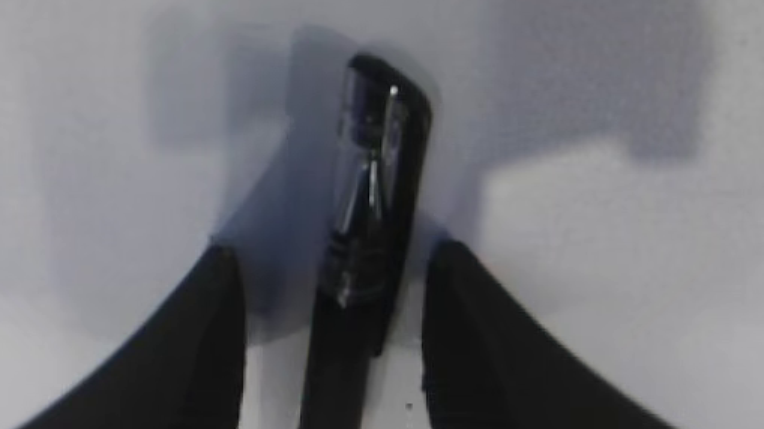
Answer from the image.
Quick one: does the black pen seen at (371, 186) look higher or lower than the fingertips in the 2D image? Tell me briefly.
The black pen seen at (371, 186) is higher in the 2D image.

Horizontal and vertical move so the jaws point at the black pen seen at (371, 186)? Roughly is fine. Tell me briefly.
Shift it 6 millimeters right and 19 millimeters up.

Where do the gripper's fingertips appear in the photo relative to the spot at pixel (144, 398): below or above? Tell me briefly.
In the photo, the gripper's fingertips are above the spot at pixel (144, 398).

